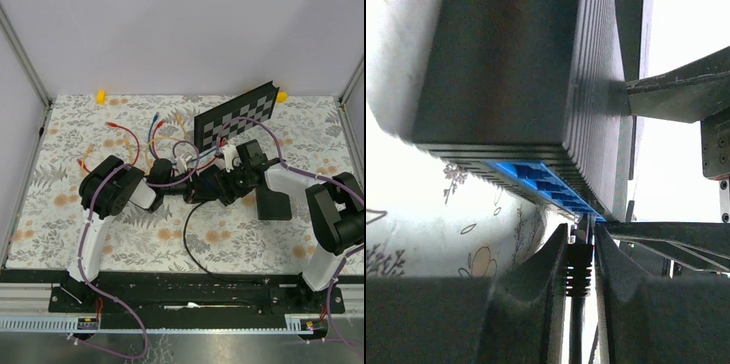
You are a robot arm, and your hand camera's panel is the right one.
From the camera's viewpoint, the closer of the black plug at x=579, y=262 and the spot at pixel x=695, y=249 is the black plug at x=579, y=262.
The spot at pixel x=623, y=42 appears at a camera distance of 212 mm.
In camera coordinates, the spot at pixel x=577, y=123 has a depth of 65 mm.
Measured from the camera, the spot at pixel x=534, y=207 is 133 mm away.
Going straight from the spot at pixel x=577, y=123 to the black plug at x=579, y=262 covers 77 mm.
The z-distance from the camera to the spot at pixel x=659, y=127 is 696 mm.
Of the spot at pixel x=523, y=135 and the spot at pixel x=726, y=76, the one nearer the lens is the spot at pixel x=523, y=135.
